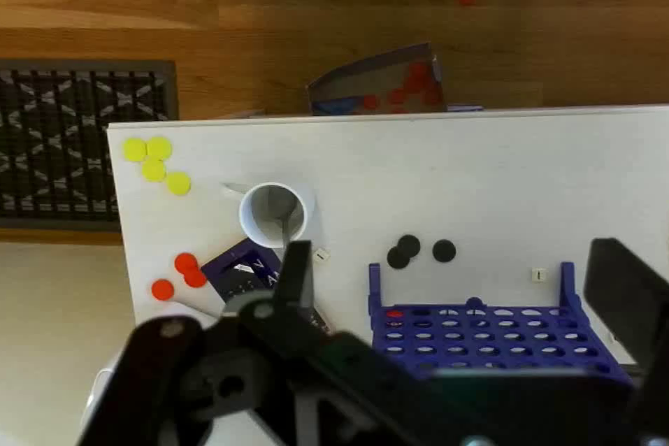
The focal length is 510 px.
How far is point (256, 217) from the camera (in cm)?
62.4
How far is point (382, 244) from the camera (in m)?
0.707
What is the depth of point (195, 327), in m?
0.109
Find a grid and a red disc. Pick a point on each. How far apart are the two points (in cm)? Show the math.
Grid: pixel (467, 344), depth ≈ 57.4 cm
Red disc: pixel (394, 314), depth ≈ 65.0 cm
Offset across the image ≈ 7.7 cm
Depth offset = 65.0 - 57.4 = 7.6 cm
Distance = √(offset across the image² + depth offset²) = √(7.7² + 7.6²) = 10.8 cm
